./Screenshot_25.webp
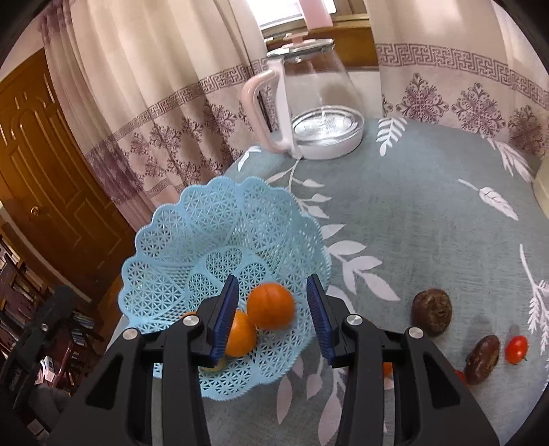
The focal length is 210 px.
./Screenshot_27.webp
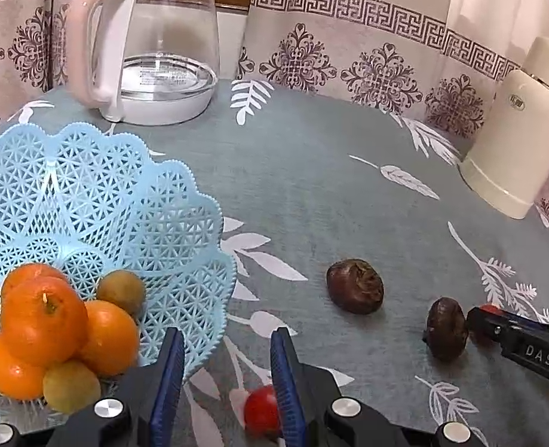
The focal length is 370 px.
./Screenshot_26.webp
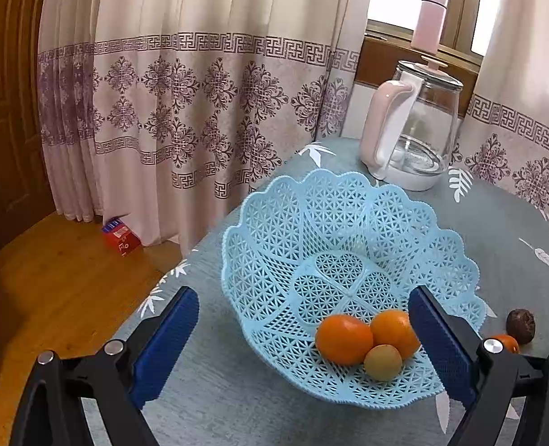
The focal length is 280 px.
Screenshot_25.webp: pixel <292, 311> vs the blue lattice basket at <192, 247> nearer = pixel <292, 311>
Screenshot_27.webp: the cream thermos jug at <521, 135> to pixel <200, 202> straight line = 42 cm
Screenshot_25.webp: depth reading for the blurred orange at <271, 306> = 15 cm
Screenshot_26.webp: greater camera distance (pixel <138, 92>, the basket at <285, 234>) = pixel <138, 92>
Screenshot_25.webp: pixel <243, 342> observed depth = 15 cm
